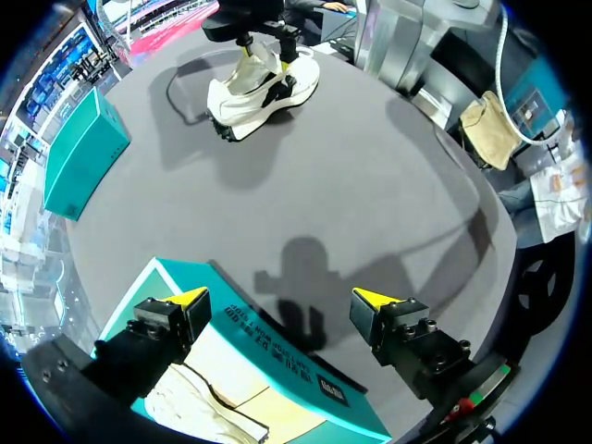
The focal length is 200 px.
what is distance of the spot at 260,354 to the camera
Answer:
0.161 m
what is distance of the spot at 302,183 to the camera
Answer:
0.326 m
what is distance of the spot at 445,199 to the camera
Answer:
0.320 m
what is distance of the spot at 345,347 to the camera
Answer:
0.261 m
what is distance of the spot at 326,140 to the camera
Answer:
0.348 m
what is distance of the spot at 196,346 to the camera
Answer:
0.252 m
Compute the norm of the vector from the spot at 260,354 to the spot at 445,199.
Answer:
0.434 m
How far is it from the spot at 196,346 over to the spot at 345,347?
Answer:
0.247 m
